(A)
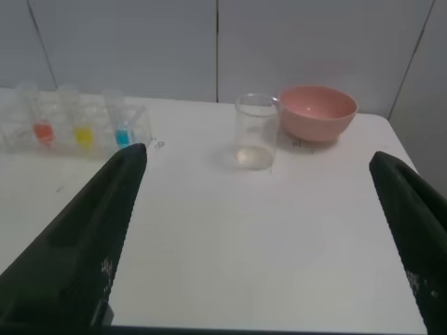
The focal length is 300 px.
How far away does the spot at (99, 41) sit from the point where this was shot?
It's roughly 660 mm from the lens.

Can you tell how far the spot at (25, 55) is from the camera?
I'd say 700 mm.

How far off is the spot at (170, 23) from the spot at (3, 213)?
Somewhere around 452 mm.

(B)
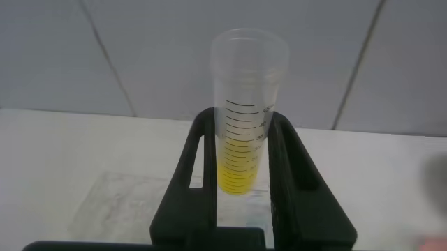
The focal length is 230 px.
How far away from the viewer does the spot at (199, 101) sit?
Approximately 419 mm.

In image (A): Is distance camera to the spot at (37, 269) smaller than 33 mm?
no

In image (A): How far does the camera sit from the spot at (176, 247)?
The spot at (176, 247) sits about 391 mm away.

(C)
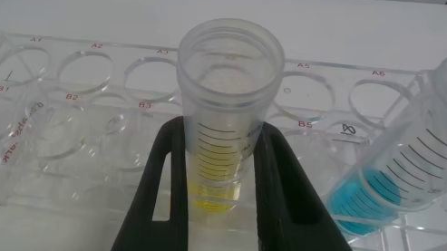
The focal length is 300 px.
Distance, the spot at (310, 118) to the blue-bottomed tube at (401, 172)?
My estimate is 109 mm.

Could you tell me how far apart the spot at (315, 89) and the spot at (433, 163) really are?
Best guess: 142 mm.

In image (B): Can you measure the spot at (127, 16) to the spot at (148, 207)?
Around 281 mm, point to point.

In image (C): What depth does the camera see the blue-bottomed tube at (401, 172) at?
Close to 121 mm.

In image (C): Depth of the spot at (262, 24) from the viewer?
Somewhere near 287 mm.

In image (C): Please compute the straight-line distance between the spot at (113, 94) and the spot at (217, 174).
Approximately 138 mm.

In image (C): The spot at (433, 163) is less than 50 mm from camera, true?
no

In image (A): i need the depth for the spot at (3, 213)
Roughly 438 mm.

